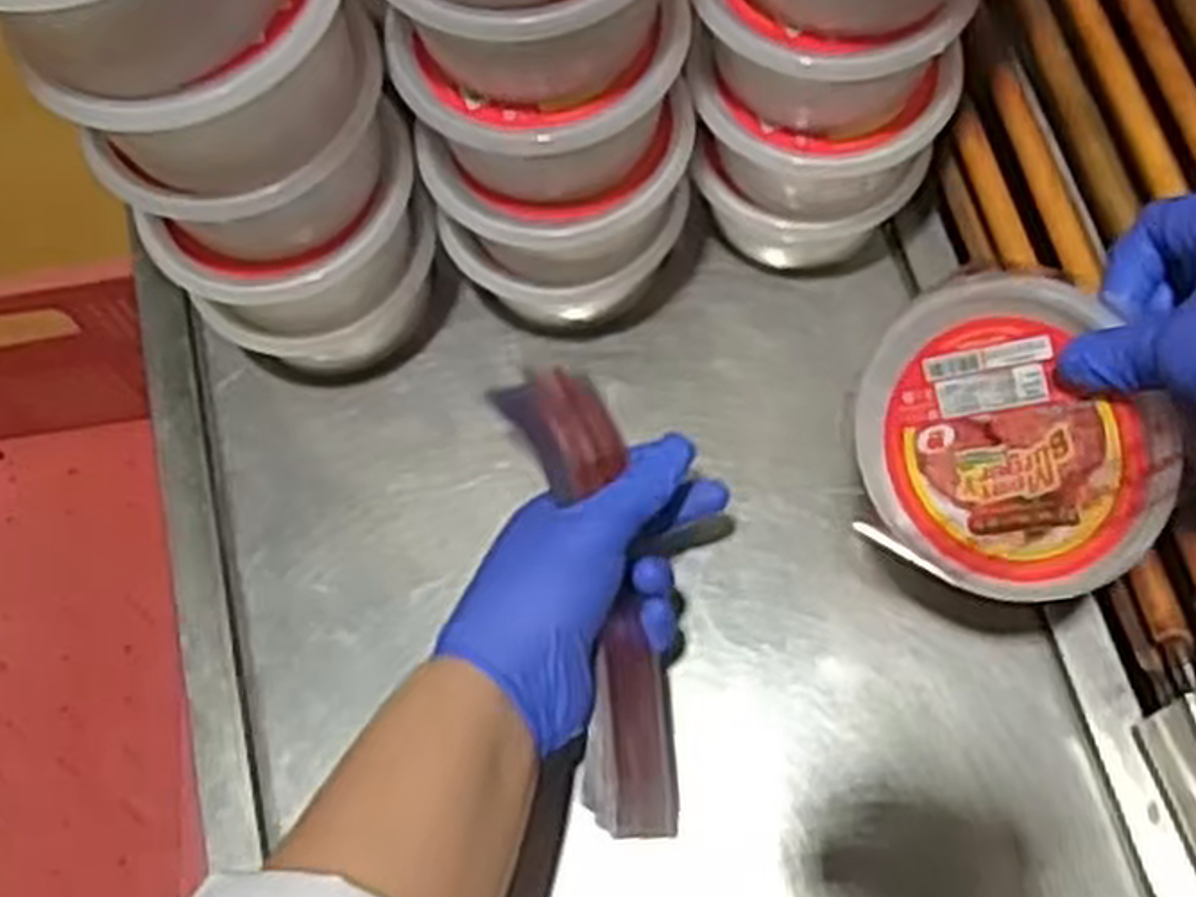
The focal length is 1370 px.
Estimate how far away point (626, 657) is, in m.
0.53
